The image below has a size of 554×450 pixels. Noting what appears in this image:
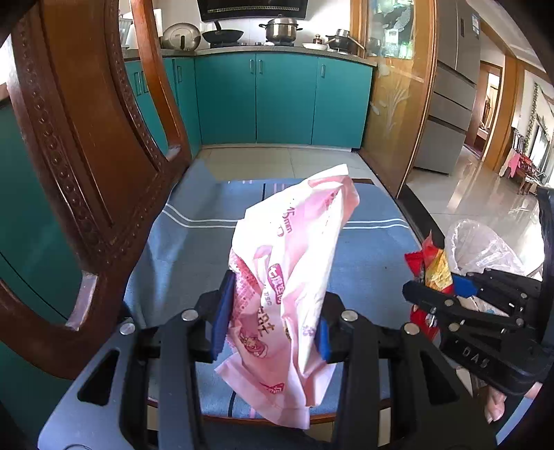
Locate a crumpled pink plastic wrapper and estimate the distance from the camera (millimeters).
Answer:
[287,287], 92 millimeters

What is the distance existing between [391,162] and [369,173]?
23.1cm

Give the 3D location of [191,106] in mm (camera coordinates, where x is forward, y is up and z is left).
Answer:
(1199, 774, 515)

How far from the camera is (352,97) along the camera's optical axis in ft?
4.211

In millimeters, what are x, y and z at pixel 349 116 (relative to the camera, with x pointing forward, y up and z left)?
(1393, 815, -621)

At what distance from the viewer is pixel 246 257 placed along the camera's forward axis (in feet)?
0.355

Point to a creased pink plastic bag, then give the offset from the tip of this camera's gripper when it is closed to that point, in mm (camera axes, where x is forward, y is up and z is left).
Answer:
[291,263], offset (-34, 16, -11)

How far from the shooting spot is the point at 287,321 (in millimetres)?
89

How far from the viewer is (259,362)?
9.4cm

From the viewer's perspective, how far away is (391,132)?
1.109 metres

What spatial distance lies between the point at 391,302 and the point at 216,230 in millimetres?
276

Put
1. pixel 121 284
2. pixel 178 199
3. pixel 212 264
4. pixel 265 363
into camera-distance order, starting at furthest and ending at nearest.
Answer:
pixel 178 199
pixel 212 264
pixel 121 284
pixel 265 363

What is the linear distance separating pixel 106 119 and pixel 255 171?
1.180 meters

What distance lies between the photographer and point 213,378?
166mm

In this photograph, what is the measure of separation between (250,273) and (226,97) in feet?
5.008

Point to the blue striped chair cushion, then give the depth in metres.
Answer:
[194, 242], 0.309 metres

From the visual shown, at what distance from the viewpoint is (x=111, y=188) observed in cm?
18.0

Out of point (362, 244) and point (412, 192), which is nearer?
point (362, 244)

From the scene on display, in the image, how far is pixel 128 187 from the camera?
211mm

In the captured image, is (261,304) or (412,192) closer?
(261,304)
